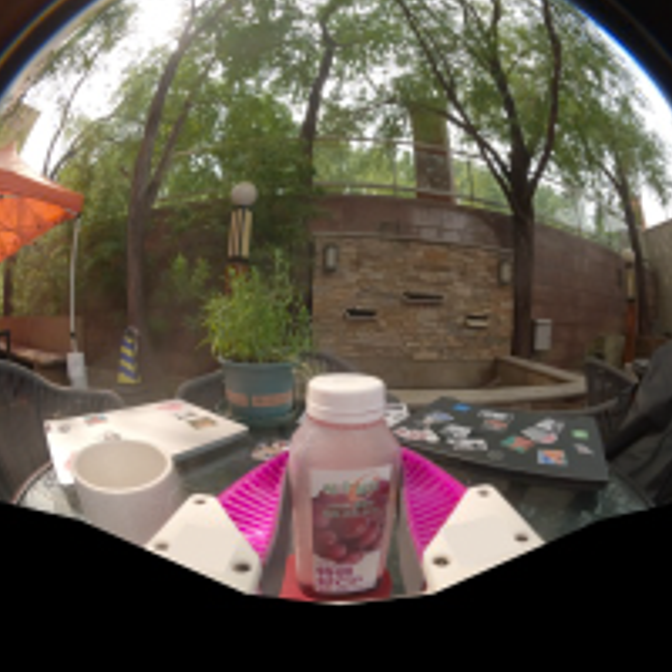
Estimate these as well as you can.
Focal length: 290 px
pixel (x=246, y=445) z distance from camera	390 mm.
true distance the potted plant @ (x=260, y=334) to the desk @ (x=502, y=475)	415 mm.
depth of the desk @ (x=502, y=475)	279 mm.
Euclidean pixel (x=253, y=431)–pixel (x=485, y=465)	341 mm.
distance camera to the potted plant @ (x=260, y=334)	477 mm.
pixel (x=485, y=465) distance from viewpoint	297 mm.
Euclidean pixel (x=492, y=445)–pixel (x=162, y=428)	481 mm.
